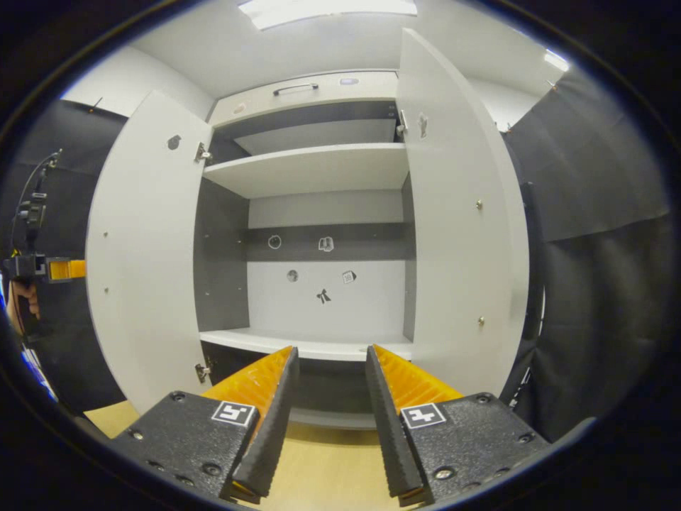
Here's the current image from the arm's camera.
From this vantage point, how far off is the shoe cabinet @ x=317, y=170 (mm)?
About 524 mm
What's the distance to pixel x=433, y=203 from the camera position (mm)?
About 288 mm
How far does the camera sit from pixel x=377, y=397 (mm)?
About 93 mm
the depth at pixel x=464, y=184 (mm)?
About 180 mm
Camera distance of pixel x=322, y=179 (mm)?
About 586 mm
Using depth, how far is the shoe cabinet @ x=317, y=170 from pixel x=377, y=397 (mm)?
About 542 mm
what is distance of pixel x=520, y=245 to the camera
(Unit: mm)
About 114 mm
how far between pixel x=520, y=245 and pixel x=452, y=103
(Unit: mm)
About 167 mm
